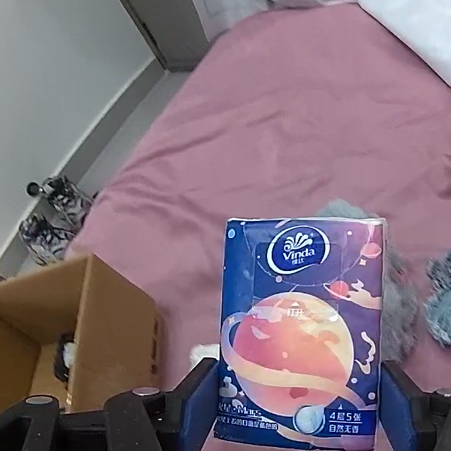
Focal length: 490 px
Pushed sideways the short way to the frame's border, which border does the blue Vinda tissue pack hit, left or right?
Right.
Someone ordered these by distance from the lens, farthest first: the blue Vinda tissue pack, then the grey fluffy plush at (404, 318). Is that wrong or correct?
Wrong.
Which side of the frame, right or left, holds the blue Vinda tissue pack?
Right.
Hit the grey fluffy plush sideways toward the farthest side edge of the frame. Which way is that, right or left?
Left.
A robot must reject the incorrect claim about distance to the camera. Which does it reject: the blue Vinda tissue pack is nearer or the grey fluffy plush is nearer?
The grey fluffy plush is nearer.
